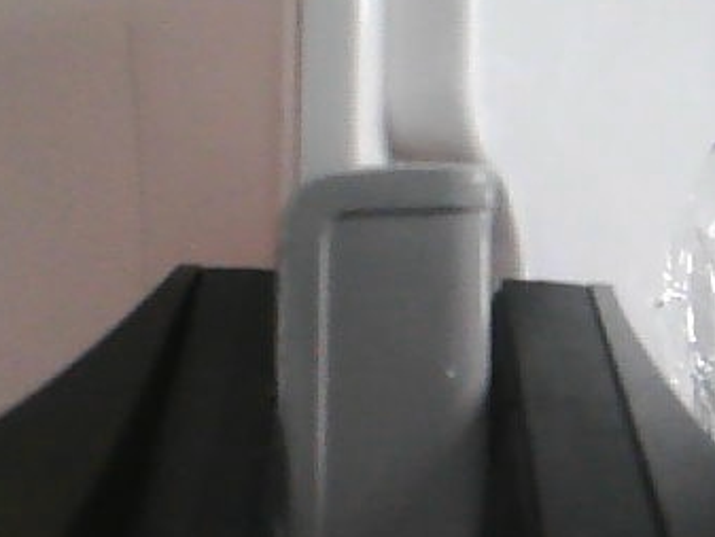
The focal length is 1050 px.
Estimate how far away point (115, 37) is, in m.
0.303
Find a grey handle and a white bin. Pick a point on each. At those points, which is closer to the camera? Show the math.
Grey handle: at (385, 304), depth ≈ 9.9 cm
White bin: at (77, 132), depth ≈ 30.8 cm
Comparison: 9.9 < 30.8
Answer: grey handle
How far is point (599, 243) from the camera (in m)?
0.175
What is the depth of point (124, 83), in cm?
29.9
